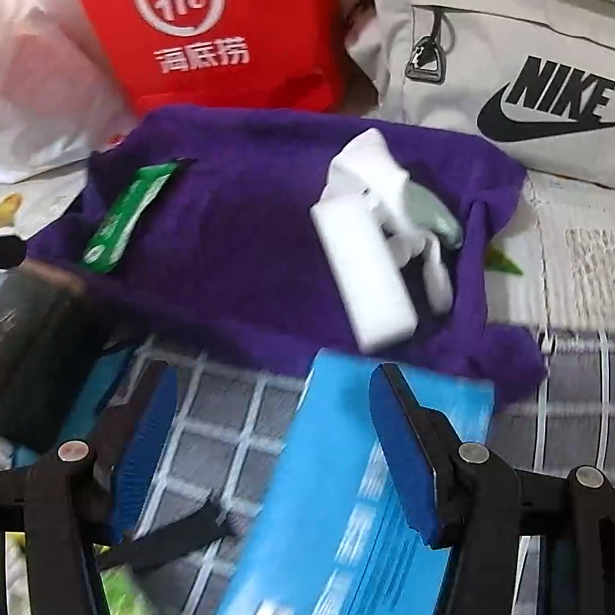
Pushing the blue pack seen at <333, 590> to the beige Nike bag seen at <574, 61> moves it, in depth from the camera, farther
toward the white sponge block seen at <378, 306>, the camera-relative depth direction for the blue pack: farther
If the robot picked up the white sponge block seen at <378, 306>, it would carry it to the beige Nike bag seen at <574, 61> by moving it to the right in the frame.
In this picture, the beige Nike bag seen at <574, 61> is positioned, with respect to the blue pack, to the right.
